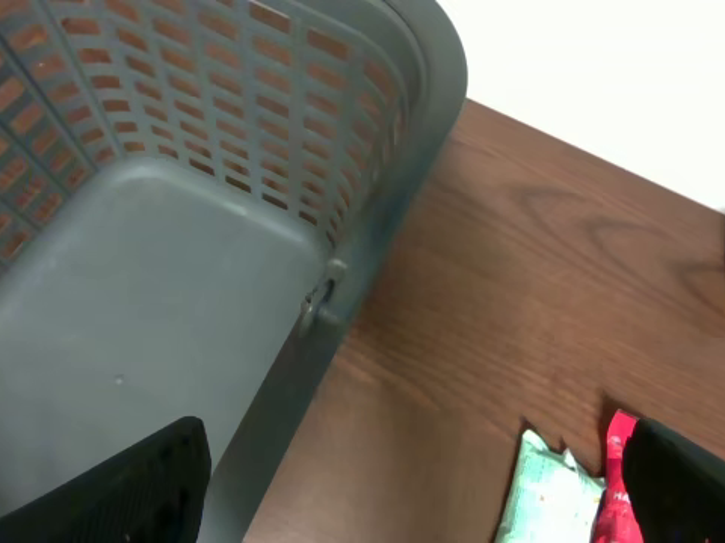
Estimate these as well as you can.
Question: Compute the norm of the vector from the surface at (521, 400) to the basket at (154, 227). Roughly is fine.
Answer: 38 cm

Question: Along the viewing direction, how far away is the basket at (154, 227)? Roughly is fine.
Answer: 47 cm

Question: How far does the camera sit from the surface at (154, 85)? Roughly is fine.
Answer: 38 cm

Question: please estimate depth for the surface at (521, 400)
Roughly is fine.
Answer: 44 cm

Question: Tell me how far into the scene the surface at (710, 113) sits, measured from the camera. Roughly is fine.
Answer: 45 cm

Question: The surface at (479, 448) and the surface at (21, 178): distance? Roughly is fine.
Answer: 43 cm

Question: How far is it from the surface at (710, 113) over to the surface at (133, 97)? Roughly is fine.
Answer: 53 cm

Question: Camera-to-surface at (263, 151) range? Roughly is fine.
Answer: 39 cm

